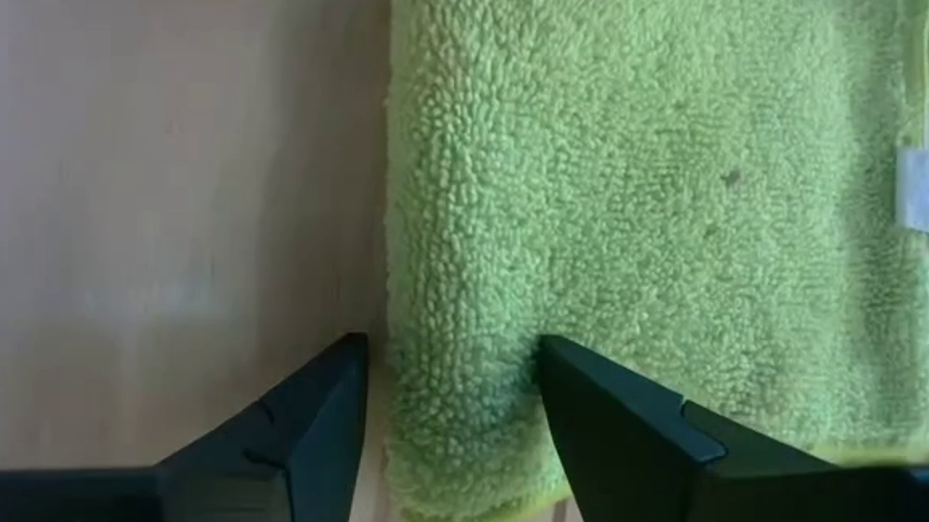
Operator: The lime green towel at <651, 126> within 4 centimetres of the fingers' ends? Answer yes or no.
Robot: No
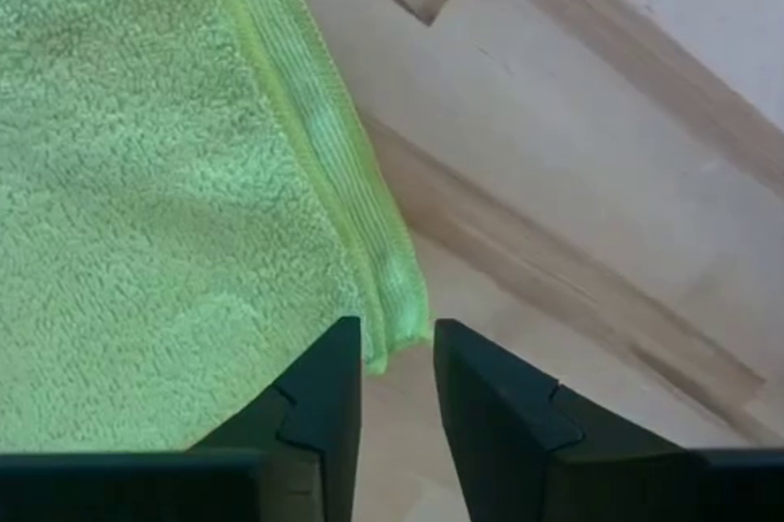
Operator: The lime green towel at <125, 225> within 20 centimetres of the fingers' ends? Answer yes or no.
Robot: Yes
